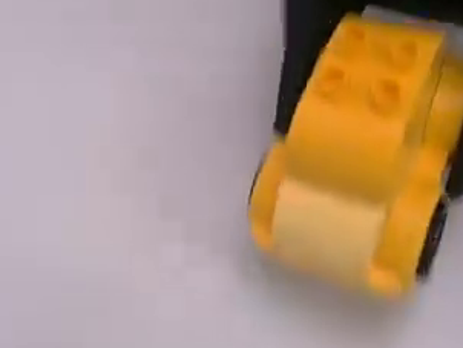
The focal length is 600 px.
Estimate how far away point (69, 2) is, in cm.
33.4
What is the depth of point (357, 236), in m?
0.17
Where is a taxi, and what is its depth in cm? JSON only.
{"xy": [357, 155], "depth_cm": 17.0}
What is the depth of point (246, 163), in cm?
26.2
